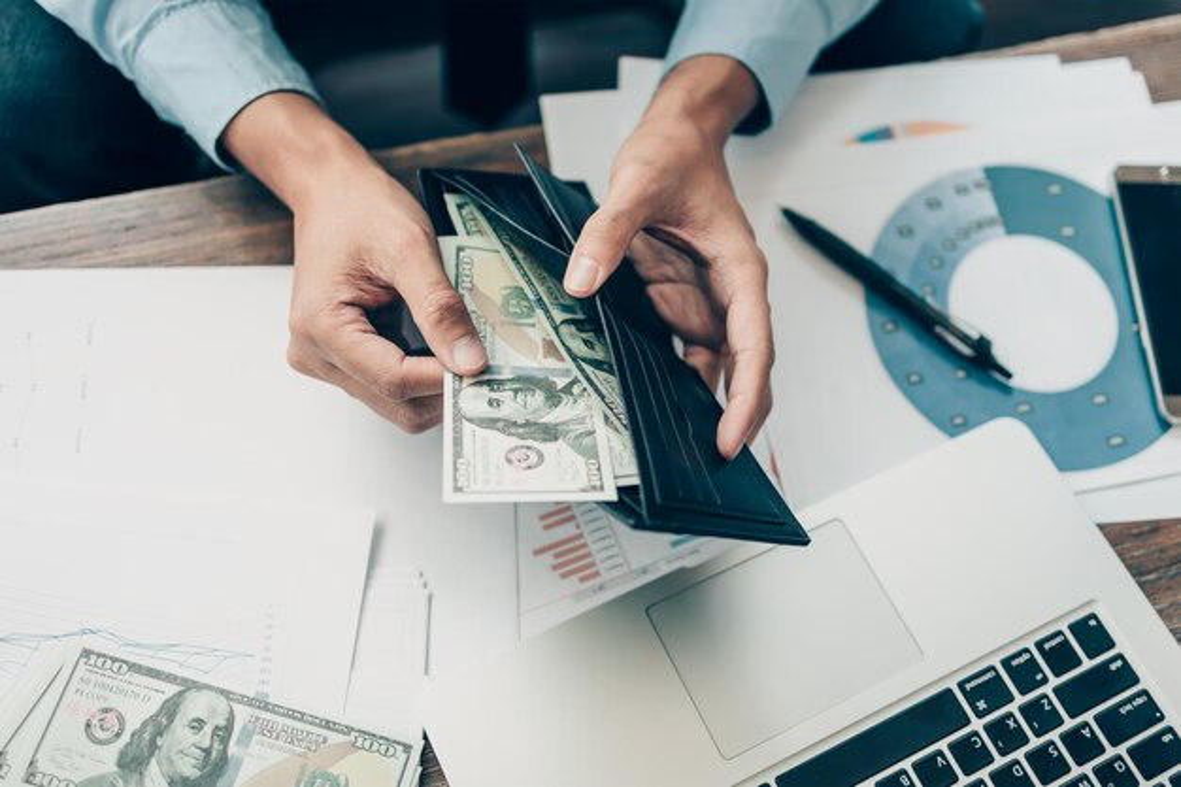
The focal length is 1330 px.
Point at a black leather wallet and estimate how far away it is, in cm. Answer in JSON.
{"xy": [638, 368], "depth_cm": 49.4}
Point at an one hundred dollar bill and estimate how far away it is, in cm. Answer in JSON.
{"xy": [559, 327], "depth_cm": 52.1}
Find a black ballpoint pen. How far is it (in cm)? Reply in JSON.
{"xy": [898, 295], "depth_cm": 62.9}
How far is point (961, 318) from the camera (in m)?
0.635
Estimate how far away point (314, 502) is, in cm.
57.1
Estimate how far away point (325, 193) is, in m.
0.579
